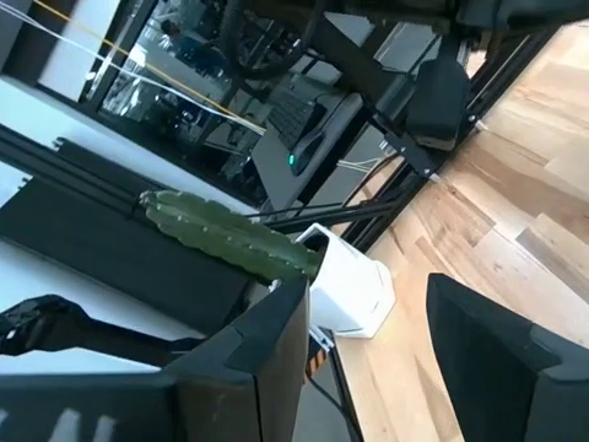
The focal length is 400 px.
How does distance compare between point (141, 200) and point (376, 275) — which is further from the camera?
point (376, 275)

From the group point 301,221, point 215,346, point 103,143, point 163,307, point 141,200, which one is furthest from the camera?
point 103,143

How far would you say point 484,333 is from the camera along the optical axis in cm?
7.0

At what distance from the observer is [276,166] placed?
45.68 inches

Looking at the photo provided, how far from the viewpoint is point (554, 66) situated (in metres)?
0.534

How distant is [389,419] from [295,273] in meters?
0.226

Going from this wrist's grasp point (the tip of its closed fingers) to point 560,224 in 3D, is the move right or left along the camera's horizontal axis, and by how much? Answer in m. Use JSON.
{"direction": "right", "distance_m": 0.277}

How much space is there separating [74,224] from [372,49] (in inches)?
112.01

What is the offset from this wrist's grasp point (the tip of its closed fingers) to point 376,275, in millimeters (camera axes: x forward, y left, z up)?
(492, -104, -65)

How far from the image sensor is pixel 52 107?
337.8 cm

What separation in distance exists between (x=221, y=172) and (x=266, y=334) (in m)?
3.890

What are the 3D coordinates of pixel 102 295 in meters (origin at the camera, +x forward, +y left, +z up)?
(3.080, 1.404, -0.547)

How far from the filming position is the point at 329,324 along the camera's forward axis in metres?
0.589

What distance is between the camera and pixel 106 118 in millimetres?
3617

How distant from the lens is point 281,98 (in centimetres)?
141.6

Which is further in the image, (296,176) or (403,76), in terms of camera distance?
(296,176)

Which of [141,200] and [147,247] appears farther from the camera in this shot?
[147,247]

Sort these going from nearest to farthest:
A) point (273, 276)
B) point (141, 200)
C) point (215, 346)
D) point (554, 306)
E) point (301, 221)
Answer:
1. point (215, 346)
2. point (554, 306)
3. point (141, 200)
4. point (273, 276)
5. point (301, 221)

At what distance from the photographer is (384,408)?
506mm

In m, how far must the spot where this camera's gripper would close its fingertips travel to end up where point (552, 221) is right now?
0.419

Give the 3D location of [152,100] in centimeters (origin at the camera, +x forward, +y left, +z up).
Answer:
(359.1, 121.9, 105.1)

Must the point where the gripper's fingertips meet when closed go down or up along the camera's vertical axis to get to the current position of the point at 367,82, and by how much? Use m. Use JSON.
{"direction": "up", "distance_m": 0.217}

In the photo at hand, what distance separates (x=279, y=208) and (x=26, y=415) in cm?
97.1

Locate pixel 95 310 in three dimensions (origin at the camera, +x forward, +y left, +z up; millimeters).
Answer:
(3030, 1432, -645)

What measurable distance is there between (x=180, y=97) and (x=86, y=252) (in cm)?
151.6

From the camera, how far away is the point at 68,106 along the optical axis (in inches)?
138.07

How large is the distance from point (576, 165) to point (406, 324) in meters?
0.295
